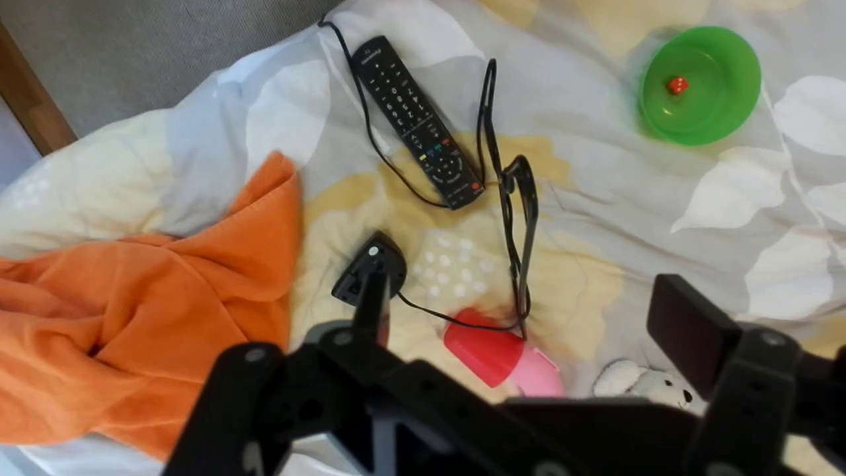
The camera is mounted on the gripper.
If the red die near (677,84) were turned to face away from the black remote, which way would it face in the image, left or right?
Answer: right
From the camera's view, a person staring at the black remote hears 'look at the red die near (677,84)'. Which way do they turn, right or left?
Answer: right
